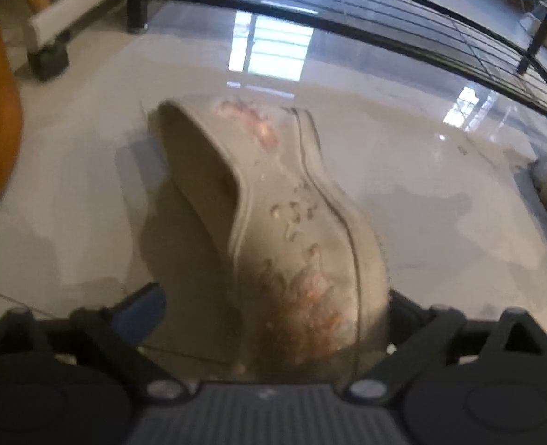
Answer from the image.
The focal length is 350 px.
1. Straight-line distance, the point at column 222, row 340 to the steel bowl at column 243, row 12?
No steel bowl visible
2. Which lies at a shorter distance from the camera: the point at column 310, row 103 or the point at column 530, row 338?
The point at column 530, row 338
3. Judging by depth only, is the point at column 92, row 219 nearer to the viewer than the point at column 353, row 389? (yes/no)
No
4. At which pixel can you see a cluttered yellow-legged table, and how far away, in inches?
Not in frame
